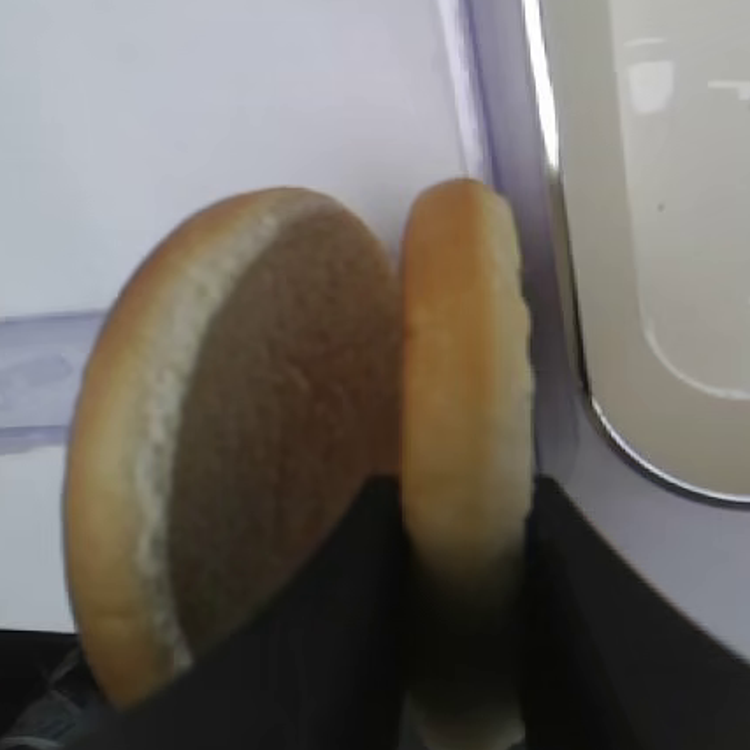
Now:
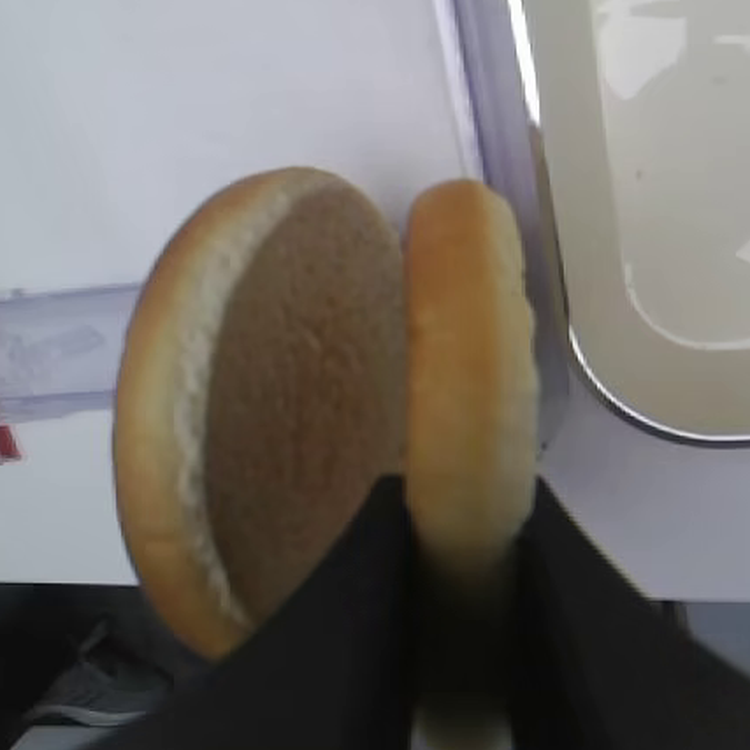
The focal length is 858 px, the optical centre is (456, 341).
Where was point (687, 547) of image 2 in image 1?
[701, 611]
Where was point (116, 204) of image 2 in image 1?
[91, 224]
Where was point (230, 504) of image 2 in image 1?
[198, 571]
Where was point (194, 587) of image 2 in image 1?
[152, 669]
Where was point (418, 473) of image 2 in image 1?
moved
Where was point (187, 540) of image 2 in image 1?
[145, 614]
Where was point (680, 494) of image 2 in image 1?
[695, 554]
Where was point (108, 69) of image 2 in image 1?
[86, 79]
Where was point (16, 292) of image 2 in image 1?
out of view
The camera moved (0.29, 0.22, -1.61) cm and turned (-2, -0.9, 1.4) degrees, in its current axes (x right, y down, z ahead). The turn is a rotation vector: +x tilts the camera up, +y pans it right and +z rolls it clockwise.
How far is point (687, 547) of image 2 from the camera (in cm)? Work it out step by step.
Same point in image 1: (701, 611)
Lens distortion: small
With the camera's turn undone = (701, 611) rotated by (2, 0.9, -1.4) degrees = (719, 573)
Disparity in x = 719 − 687 = 32 px
Pixels from centre = 719 − 456 = 263 px
Depth = (focal length × move right − pixels from centre × move ahead) / disparity = (858 × 0.29 − 263 × (-1.61)) / 32 = (248.82 − (-423.43)) / 32 = 672.25 / 32 = 21.0 cm
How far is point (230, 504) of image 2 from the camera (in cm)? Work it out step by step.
Same point in image 1: (198, 571)
Lens distortion: small
With the camera's turn undone = (198, 571) rotated by (2, 0.9, -1.4) degrees = (220, 544)
Disparity in y = 544 − 504 = 40 px
Pixels from centre = 544 − 341 = 203 px
Depth = (focal length × move down − pixels from centre × move ahead) / disparity = (858 × 0.22 − 203 × (-1.61)) / 40 = (188.76 − (-326.83)) / 40 = 515.59 / 40 = 12.9 cm
